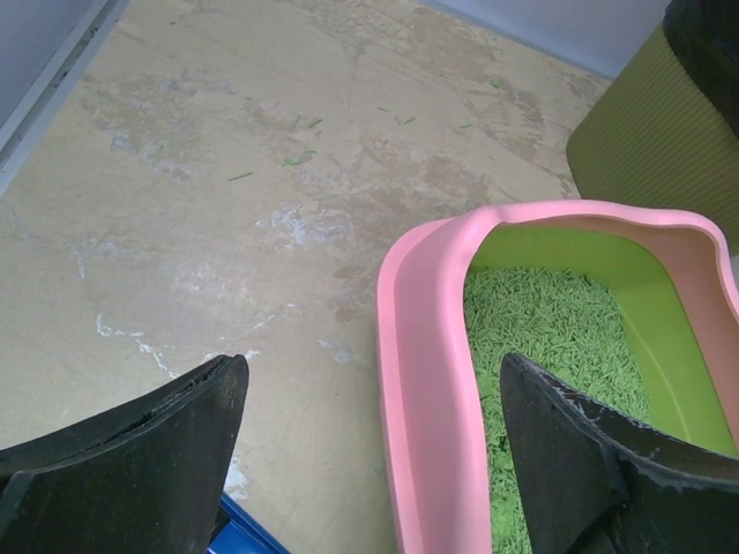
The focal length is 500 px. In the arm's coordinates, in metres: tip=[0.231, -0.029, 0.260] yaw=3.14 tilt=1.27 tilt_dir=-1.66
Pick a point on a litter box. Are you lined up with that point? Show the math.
Litter box: at (650, 253)
Going straight down, the gripper lands at: (294, 448)
Gap right in the image ~ 0.265 m
Gap up in the image ~ 0.149 m
Image right, in the arm's axes = (cos(yaw), sin(yaw)) = (cos(3.14), sin(3.14)) = (-1.000, 0.002)
Image up, in the arm's axes = (-sin(yaw), cos(yaw)) = (-0.002, -1.000)
Move = gap right * image right + gap up * image up = 0.265 * (-1.000, 0.002) + 0.149 * (-0.002, -1.000) = (-0.265, -0.148) m
Target = tip + move = (0.231, -0.029) + (-0.265, -0.148) = (-0.034, -0.177) m
Distance to move = sqrt((-0.265)**2 + (-0.148)**2) = 0.304 m
Lined up (within 0.02 m)? 0.304 >= 0.02, so no
